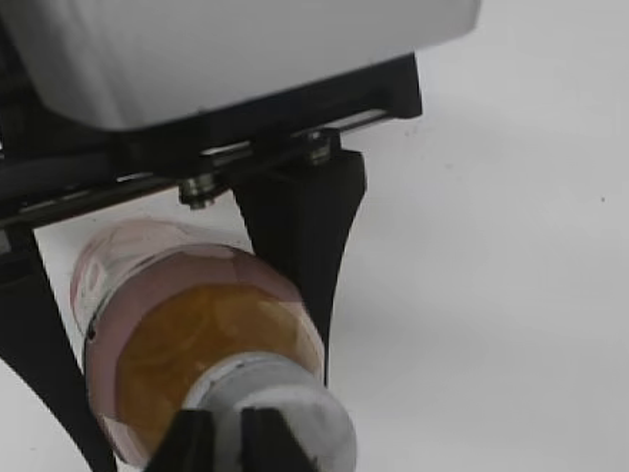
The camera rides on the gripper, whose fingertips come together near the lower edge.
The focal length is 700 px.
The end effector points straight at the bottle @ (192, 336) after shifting 0.7 centimetres to the left and 1.0 centimetres up.
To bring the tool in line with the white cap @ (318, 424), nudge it right.
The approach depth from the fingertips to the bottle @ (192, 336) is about 3.1 centimetres.
